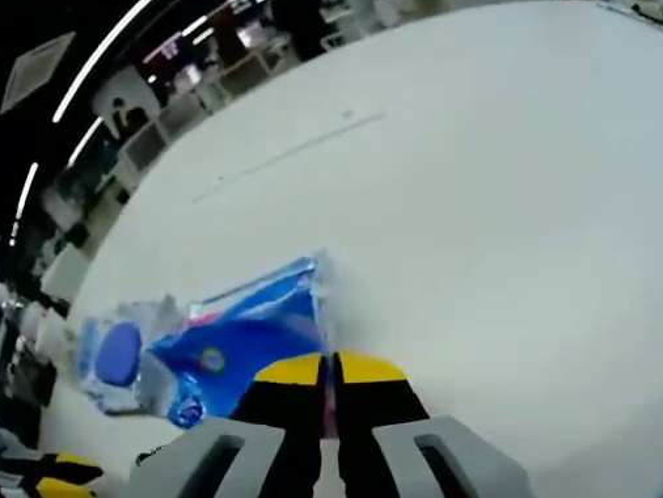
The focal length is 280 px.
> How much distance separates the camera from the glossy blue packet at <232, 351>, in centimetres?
Close to 14.9 cm.
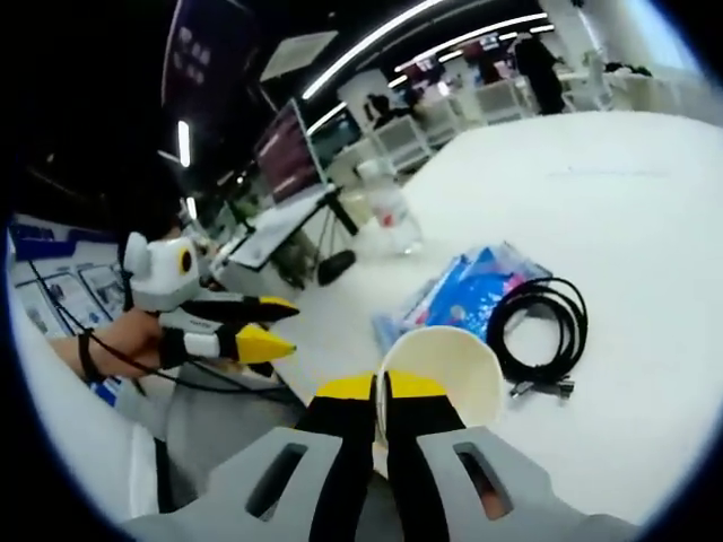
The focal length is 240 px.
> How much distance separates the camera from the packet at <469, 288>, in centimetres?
Close to 25.3 cm.
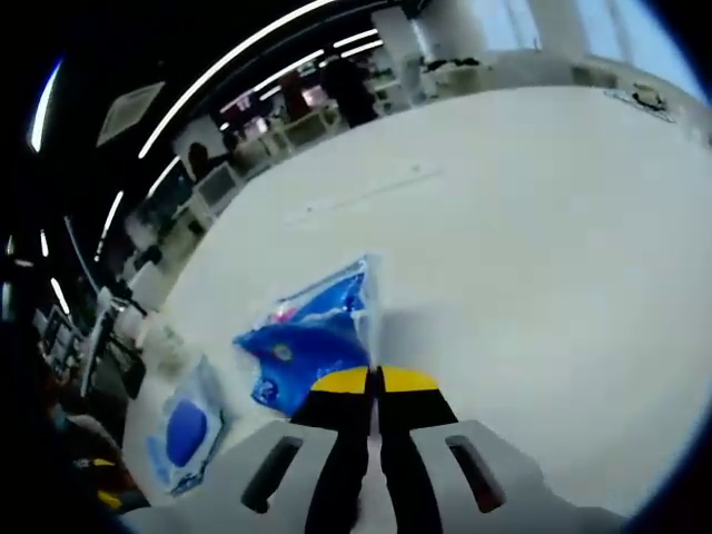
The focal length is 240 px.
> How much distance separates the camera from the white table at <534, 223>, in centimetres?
Close to 19.5 cm.
